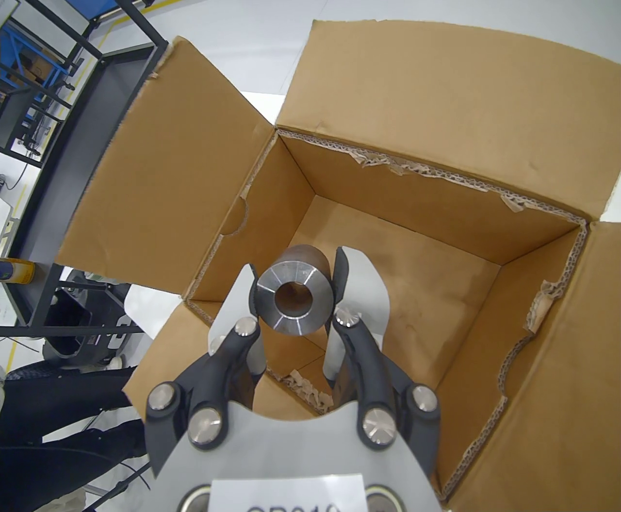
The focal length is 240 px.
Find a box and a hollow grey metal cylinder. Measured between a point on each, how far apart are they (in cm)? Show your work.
Box: pixel (460, 155), depth ≈ 19.0 cm
Hollow grey metal cylinder: pixel (294, 297), depth ≈ 11.4 cm
Gap in the image plane ≈ 17.5 cm
Depth gap = 19.0 - 11.4 = 7.6 cm
Total distance = √(gap in the image plane² + depth gap²) = √(17.5² + 7.6²) = 19.1 cm
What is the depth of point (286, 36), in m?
1.489
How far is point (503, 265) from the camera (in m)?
0.286
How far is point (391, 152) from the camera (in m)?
0.213
